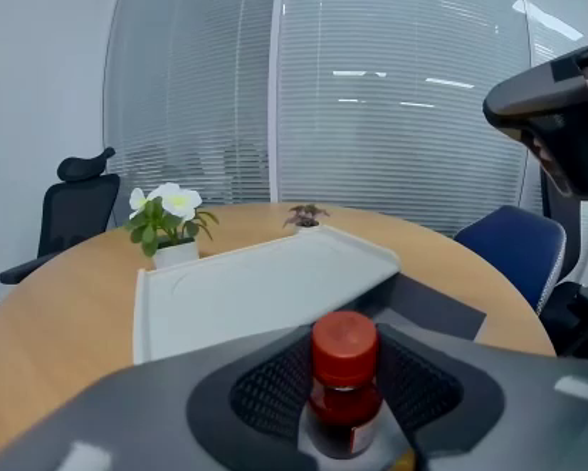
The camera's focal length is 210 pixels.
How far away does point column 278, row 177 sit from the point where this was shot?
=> 34.0 inches
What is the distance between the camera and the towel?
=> not in frame
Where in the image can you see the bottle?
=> column 346, row 367
